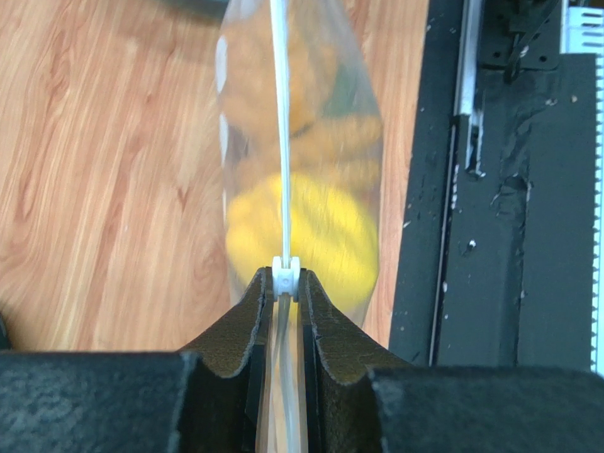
Identify the one closer to the camera: point column 104, row 270 or point column 68, row 357.

Point column 68, row 357

Could you check if point column 75, row 333 is closer to the camera than 30cm? Reply YES or NO.

NO

Using depth, how far is point column 68, row 357 from point column 409, row 331?

34.6cm

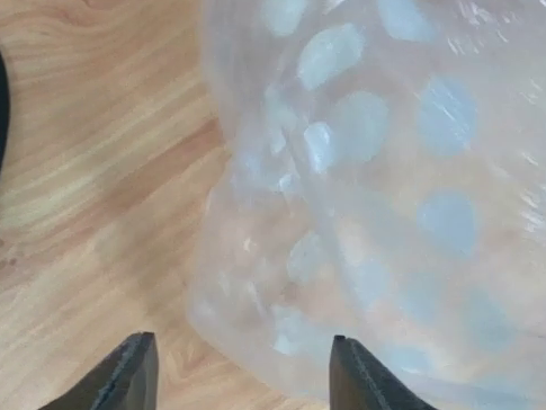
Identify the one closer to the camera: point column 149, row 183 or point column 121, row 386.

Point column 121, row 386

Could you check if point column 57, row 117 is closer to the camera than 60cm? Reply YES or NO.

YES

Using depth, how far is point column 149, row 183 from point column 127, row 315?

7.0cm

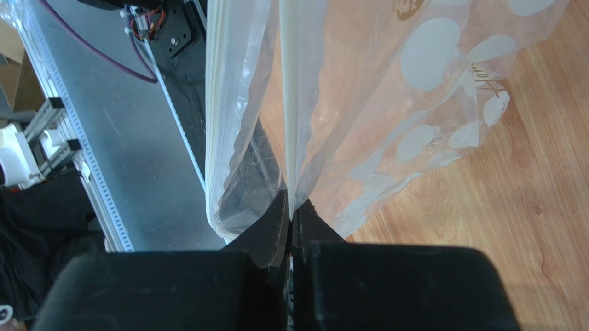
Identify the one closer to the camera: point column 504, row 275 or point column 296, row 222.

Point column 296, row 222

Could you check if point column 20, row 158 is closer to the camera than 60cm? Reply YES or NO.

NO

Using depth, how far is point column 296, row 222 from point column 415, row 299?

7.2cm

